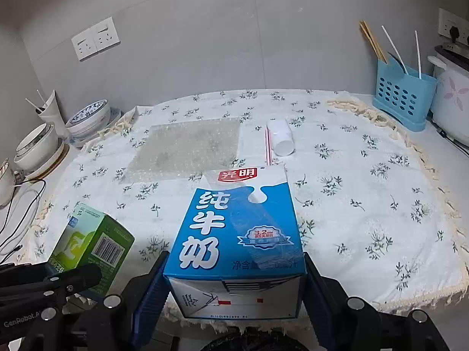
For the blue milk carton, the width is 6 centimeters.
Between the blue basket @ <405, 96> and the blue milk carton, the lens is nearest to the blue milk carton.
